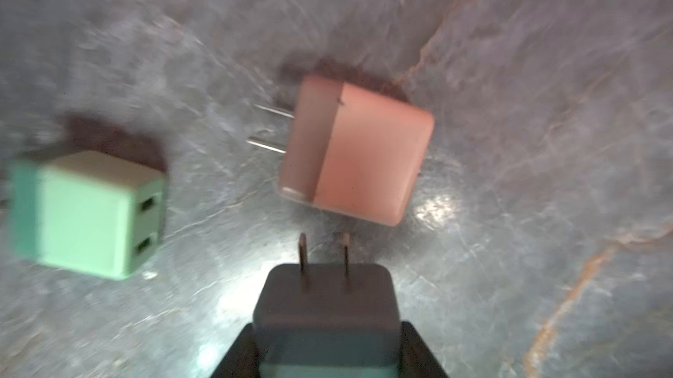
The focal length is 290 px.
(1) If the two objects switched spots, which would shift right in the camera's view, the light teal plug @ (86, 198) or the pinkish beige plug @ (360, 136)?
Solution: The light teal plug
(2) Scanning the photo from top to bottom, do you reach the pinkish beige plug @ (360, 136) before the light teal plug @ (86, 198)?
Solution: Yes
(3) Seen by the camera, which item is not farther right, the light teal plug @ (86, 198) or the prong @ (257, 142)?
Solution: The light teal plug
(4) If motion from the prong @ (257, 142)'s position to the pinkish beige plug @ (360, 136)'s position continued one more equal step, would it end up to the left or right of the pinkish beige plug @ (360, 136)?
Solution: Right
